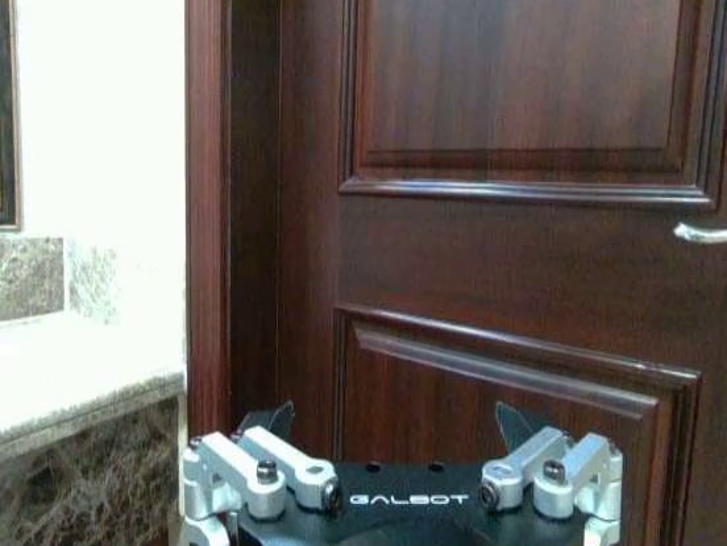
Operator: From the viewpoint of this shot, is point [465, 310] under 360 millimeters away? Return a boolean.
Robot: False
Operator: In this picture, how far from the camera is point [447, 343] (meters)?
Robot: 0.531 meters
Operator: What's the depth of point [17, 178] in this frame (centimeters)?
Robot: 72.7 centimeters
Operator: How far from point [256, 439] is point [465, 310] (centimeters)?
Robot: 40.6 centimeters
